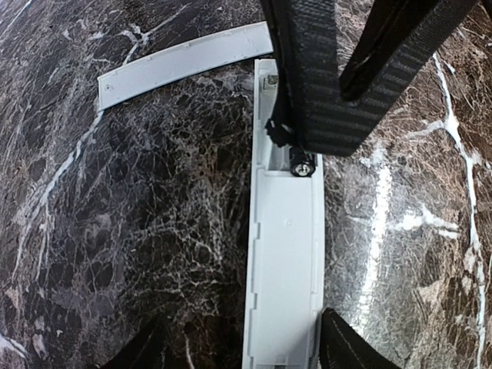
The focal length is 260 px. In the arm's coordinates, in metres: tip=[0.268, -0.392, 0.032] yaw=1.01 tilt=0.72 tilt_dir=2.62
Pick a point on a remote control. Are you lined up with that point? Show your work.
Remote control: at (286, 254)
Where the gripper would land if lowered vertically: (245, 325)
Gap right in the picture ≈ 0.014 m
Gap up in the picture ≈ 0.028 m
Picture right, in the arm's axes = (cos(yaw), sin(yaw)) = (cos(1.01), sin(1.01)) = (0.532, 0.847)
Picture up, in the arm's axes = (-sin(yaw), cos(yaw)) = (-0.847, 0.532)
Move = gap right * picture right + gap up * picture up = 0.014 * (0.532, 0.847) + 0.028 * (-0.847, 0.532) = (-0.016, 0.027) m
Target = tip + move = (0.268, -0.392) + (-0.016, 0.027) = (0.252, -0.365) m
Distance to move = sqrt((-0.016)^2 + 0.027^2) = 0.031 m
Lined up (within 0.02 m)? 0.031 >= 0.02, so no
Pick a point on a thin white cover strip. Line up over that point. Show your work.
Thin white cover strip: at (184, 62)
Where the gripper would land if lowered vertically: (245, 325)
Gap right in the picture ≈ -0.035 m
Gap up in the picture ≈ 0.140 m
Picture right, in the arm's axes = (cos(yaw), sin(yaw)) = (cos(1.01), sin(1.01)) = (0.532, 0.847)
Picture up, in the arm's axes = (-sin(yaw), cos(yaw)) = (-0.847, 0.532)
Move = gap right * picture right + gap up * picture up = -0.035 * (0.532, 0.847) + 0.140 * (-0.847, 0.532) = (-0.137, 0.045) m
Target = tip + move = (0.268, -0.392) + (-0.137, 0.045) = (0.131, -0.347) m
Distance to move = sqrt((-0.137)^2 + 0.045^2) = 0.144 m
Lined up before moving (within 0.02 m)? 0.144 >= 0.02, so no
